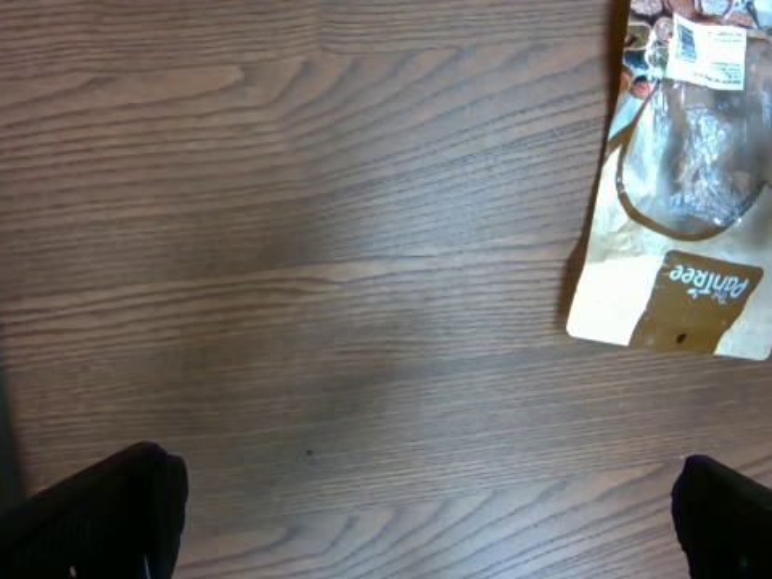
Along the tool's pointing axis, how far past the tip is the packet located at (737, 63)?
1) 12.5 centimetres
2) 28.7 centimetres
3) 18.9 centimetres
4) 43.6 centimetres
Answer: 2) 28.7 centimetres
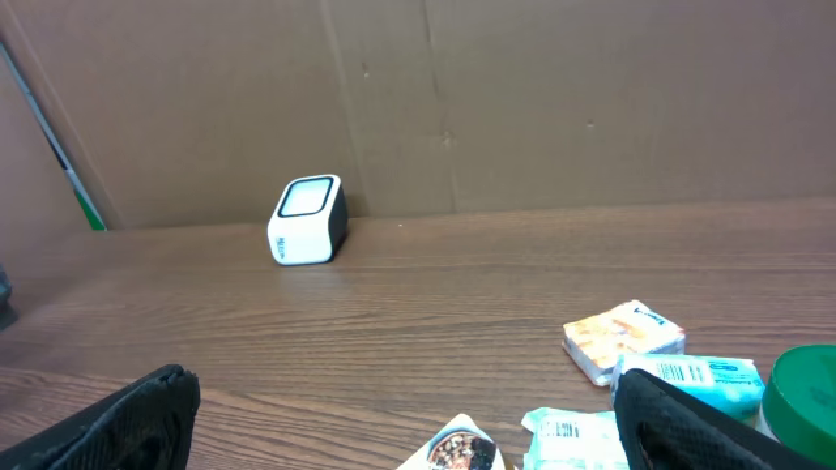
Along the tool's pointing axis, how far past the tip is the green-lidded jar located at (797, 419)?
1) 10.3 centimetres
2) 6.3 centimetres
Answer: 2) 6.3 centimetres
